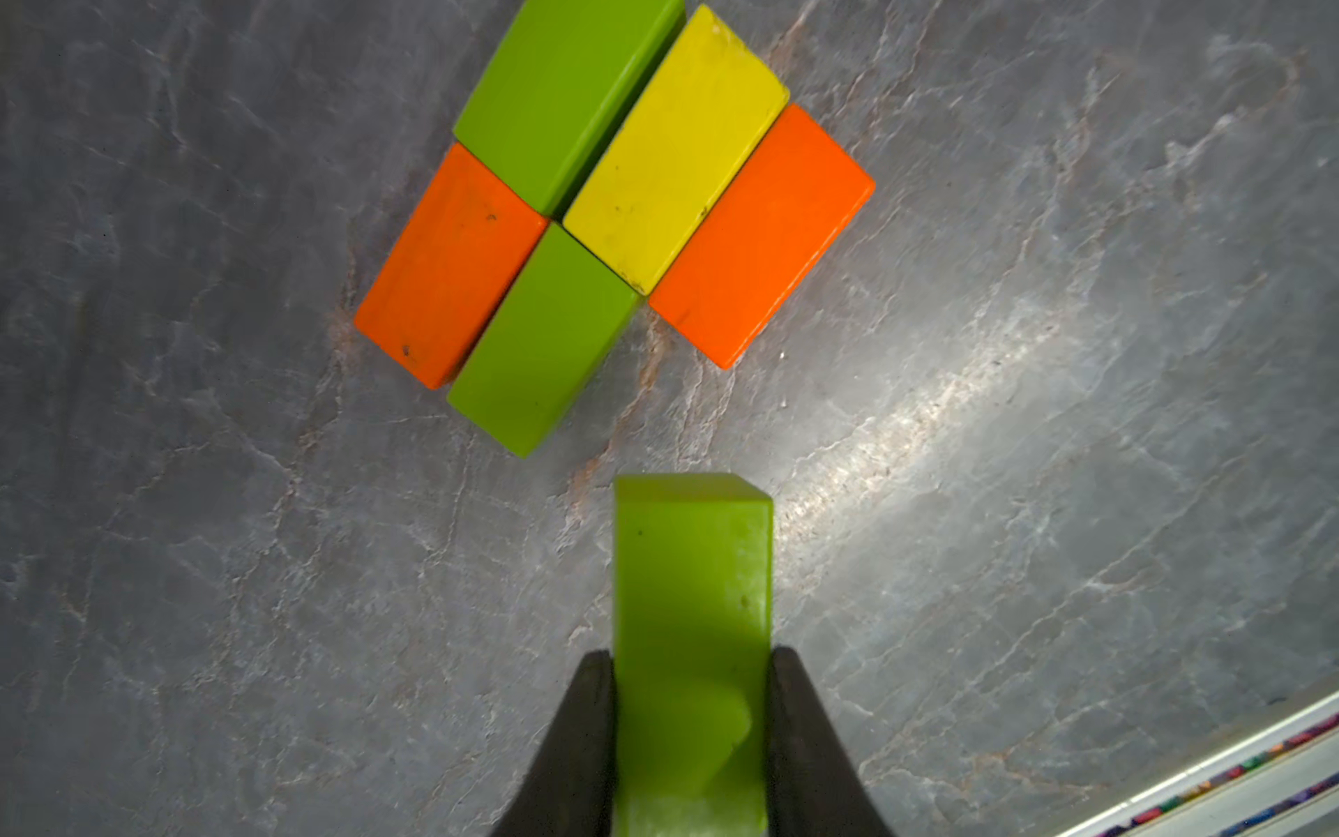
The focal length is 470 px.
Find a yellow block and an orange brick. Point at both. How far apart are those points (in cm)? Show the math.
Yellow block: pixel (616, 218), depth: about 12.5 cm
Orange brick: pixel (761, 233), depth: about 12.3 cm
Gap in the image plane: about 3.8 cm
Depth gap = 12.5 - 12.3 = 0.2 cm
Total distance = sqrt(gap in the image plane^2 + depth gap^2) = sqrt(3.8^2 + 0.2^2) = 3.8 cm
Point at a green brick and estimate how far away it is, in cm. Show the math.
Pixel: (693, 566)
Opposite edges: (614, 654), (770, 656)
Size in pixels = sqrt((770 - 614)^2 + (656 - 654)^2) = 156 px
Real size: about 2.7 cm
Depth = focal length * real size / size in pixels = 470 * 2.7 / 156 = 8.1 cm
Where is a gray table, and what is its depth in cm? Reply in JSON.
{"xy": [218, 581], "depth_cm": 20.5}
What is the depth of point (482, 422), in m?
0.14
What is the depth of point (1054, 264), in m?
0.15
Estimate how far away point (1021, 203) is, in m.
0.14
